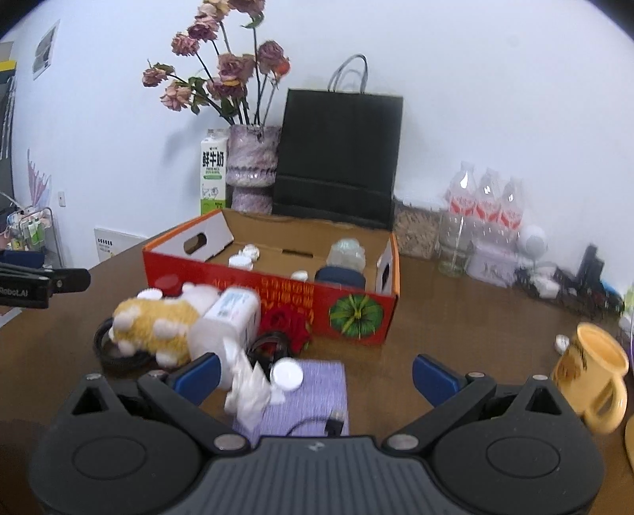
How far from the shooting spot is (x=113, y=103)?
2.539 feet

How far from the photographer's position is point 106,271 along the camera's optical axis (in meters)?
0.428

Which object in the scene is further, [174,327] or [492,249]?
[492,249]

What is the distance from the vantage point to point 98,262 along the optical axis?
1.162 meters

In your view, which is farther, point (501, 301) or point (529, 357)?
point (501, 301)

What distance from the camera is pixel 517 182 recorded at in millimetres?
527

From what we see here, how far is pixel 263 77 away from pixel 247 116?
0.099 metres

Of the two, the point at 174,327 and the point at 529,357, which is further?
the point at 529,357

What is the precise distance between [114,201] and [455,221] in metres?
1.211

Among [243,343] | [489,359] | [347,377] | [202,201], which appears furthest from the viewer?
[202,201]

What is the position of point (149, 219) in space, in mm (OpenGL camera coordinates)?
(-621, 246, -940)

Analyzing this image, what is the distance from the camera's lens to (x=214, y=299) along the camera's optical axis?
0.302m

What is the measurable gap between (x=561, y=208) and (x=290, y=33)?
809 mm

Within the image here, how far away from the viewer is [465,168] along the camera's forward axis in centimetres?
55.2

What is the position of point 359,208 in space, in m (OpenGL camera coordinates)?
(0.085, 0.162, -0.593)

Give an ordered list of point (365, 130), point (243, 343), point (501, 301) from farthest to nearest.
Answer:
1. point (365, 130)
2. point (501, 301)
3. point (243, 343)

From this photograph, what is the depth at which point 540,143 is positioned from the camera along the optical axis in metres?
0.482

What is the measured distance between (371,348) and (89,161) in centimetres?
138.5

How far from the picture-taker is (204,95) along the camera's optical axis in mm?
556

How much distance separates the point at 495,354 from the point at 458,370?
0.258 feet

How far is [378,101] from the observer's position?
1.588ft

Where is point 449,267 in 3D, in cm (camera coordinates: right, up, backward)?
(26.2, 3.7, -55.0)

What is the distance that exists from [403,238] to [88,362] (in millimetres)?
590
